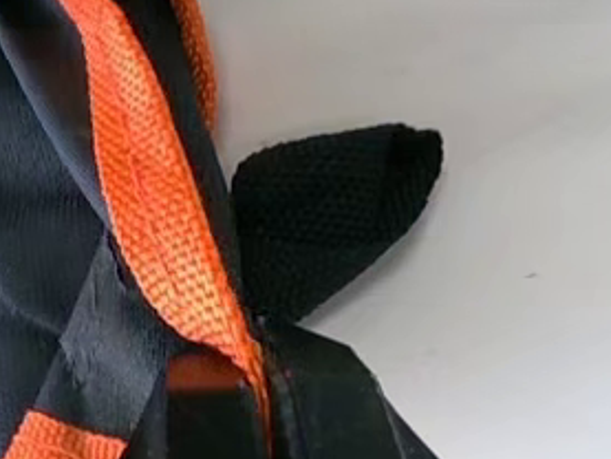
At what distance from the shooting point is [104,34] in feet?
0.372

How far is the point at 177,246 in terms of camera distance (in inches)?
3.85

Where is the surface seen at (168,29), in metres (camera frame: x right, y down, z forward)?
(-0.022, -0.032, 0.139)

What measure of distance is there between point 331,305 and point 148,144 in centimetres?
4.2

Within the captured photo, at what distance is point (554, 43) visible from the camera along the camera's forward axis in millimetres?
147

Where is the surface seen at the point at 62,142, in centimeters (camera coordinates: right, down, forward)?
(-3.5, -1.3, 12.3)

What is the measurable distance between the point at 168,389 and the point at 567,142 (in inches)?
3.35

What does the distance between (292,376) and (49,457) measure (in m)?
0.049

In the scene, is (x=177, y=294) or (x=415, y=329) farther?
(x=415, y=329)

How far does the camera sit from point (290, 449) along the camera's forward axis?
0.240ft

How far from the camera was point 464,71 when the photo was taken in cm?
14.7

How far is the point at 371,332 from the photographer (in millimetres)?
131

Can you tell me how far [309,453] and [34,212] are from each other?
0.076 meters

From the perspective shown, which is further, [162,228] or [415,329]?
[415,329]

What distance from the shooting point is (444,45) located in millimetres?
150

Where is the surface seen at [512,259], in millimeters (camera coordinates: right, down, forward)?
(29, 4, 132)

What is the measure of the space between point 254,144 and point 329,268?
37 millimetres

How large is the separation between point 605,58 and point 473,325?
48mm

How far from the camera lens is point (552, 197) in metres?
0.135

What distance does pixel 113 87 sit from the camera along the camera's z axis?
11.1 centimetres
